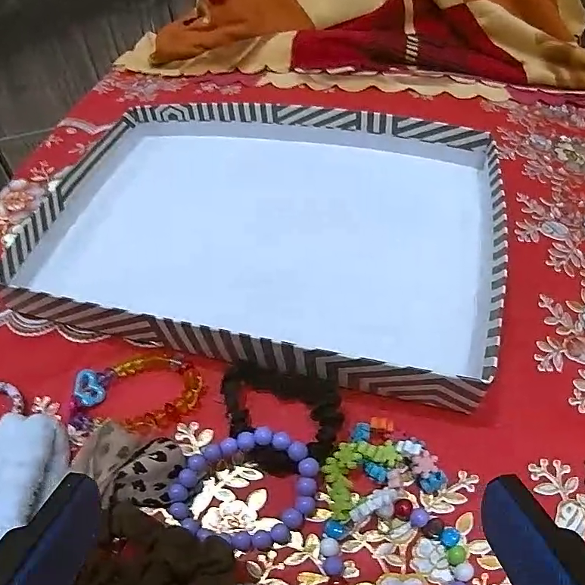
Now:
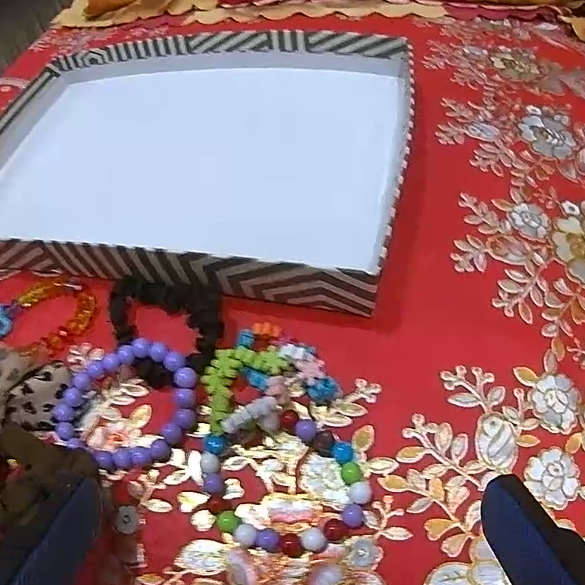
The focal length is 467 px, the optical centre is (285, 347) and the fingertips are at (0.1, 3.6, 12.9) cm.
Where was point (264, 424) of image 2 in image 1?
[382, 512]
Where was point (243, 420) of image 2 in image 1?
[369, 510]
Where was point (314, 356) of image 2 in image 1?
[427, 451]
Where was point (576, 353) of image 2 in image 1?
out of view
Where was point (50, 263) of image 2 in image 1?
[152, 336]
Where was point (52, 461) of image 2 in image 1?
[181, 546]
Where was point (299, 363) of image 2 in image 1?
[415, 458]
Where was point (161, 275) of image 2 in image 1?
[279, 364]
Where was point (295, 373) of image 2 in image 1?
[408, 465]
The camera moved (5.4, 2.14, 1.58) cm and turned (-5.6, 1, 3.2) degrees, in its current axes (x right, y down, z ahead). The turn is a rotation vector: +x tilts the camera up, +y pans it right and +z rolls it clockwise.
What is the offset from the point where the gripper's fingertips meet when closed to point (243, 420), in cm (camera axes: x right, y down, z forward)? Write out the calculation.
Same point in image 1: (369, 510)
Lens distortion: small
Corrected for the turn = (369, 510) rotated by (5.6, -1, -3.2) degrees = (366, 455)
Shift in x = 366 - 243 = 123 px
Pixels from centre = 366 - 285 = 81 px
Depth = (focal length * move right - pixels from centre * move ahead) / shift = (467 * 5.4 - 81 * 1.58) / 123 = (2521.8 - 127.98) / 123 = 2393.82 / 123 = 19.5 cm
Right of the camera = (x - centre x) * depth / focal length = (243 - 285) * 19.5 / 467 = -1.8 cm
Down from the camera = (y - centre y) * depth / focal length = (420 - 347) * 19.5 / 467 = 3.0 cm
From the fingertips = (right, down, depth) - fingertips = (-1.8, 3.0, 19.5) - (0.1, 3.6, 12.9) = (-1.9, -0.6, 6.6) cm
Between the fingers? no
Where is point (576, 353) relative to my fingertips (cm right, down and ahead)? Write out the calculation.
Same point in image 1: out of view, so can't triangulate
Depth by eye ~ 19.9 cm
Right of the camera ~ 14.4 cm
Down from the camera ~ 0.3 cm
From the fingertips = (right, down, depth) - fingertips = (14.4, 0.3, 19.9) - (0.1, 3.6, 12.9) = (14.3, -3.3, 7.0) cm
Between the fingers? no
